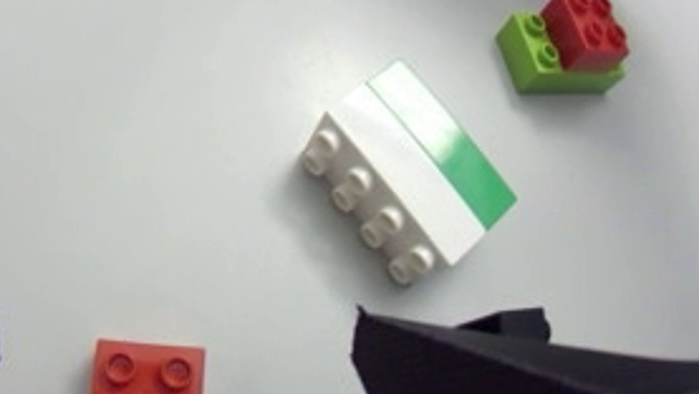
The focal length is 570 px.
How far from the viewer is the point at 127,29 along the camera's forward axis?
0.203 meters

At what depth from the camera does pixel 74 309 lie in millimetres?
164

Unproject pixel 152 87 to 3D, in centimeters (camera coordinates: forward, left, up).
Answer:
(19.8, 7.1, 4.1)

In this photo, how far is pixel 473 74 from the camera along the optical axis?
0.250m

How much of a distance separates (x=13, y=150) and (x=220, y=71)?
0.083 meters

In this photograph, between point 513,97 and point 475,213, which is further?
point 513,97

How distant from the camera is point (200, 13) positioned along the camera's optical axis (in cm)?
21.6

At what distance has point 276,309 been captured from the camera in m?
0.186

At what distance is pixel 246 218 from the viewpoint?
0.193 metres

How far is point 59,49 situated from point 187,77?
0.169 feet

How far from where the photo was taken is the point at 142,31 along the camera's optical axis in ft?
0.673

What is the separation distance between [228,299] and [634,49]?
0.271 metres

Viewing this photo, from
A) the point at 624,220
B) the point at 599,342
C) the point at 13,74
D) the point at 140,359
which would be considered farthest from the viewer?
the point at 624,220

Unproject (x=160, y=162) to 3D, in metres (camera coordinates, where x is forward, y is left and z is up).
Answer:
(0.189, 0.065, 0.012)

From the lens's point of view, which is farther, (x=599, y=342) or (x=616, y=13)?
(x=616, y=13)

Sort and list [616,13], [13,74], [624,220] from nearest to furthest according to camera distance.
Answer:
[13,74] < [624,220] < [616,13]

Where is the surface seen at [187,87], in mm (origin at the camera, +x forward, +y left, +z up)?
(203, 59, 41)

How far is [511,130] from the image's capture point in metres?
0.246

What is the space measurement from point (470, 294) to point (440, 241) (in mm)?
44

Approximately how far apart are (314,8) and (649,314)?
206mm

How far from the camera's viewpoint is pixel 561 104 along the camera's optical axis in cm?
26.2

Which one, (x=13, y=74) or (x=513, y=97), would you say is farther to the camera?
(x=513, y=97)

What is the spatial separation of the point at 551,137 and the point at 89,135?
19.7 cm
